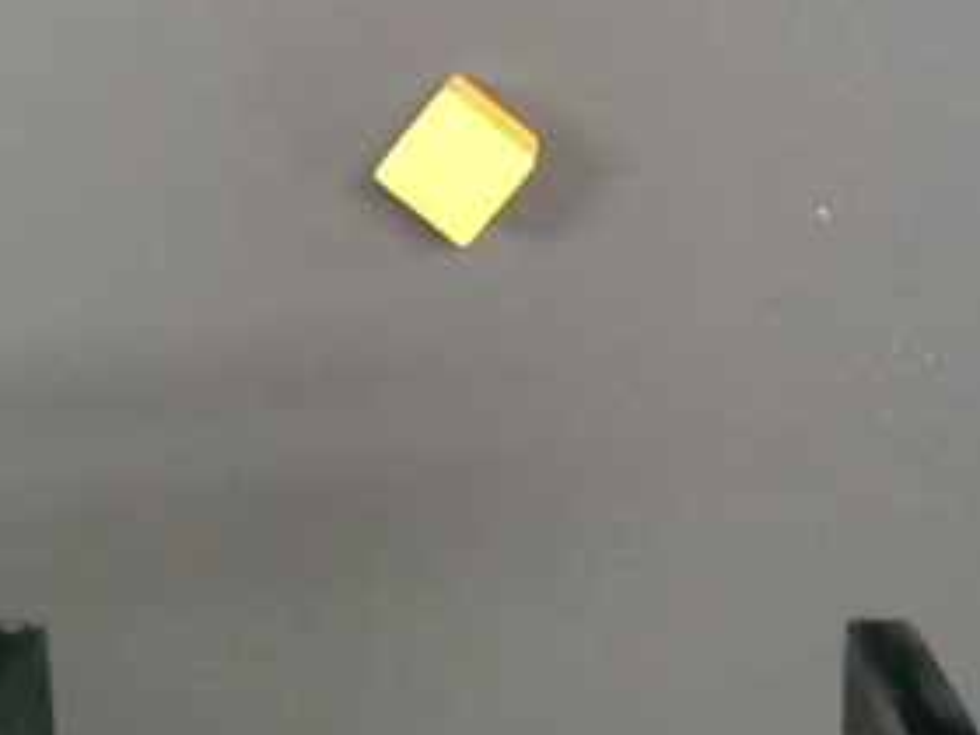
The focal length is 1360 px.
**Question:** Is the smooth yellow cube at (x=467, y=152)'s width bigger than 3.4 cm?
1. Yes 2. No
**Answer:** 1. Yes

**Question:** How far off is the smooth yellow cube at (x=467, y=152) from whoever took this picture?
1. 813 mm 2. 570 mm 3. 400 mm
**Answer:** 2. 570 mm

